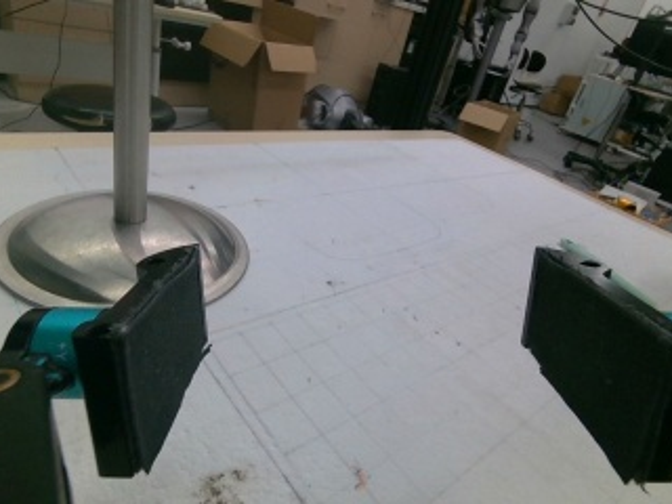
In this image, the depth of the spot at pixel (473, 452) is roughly 21.4 centimetres.
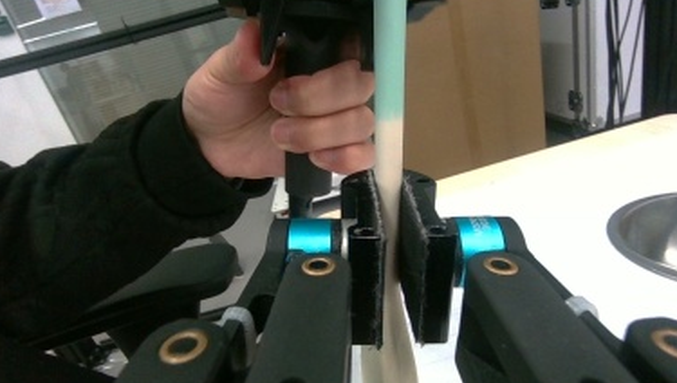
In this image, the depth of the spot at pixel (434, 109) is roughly 179.7 centimetres.
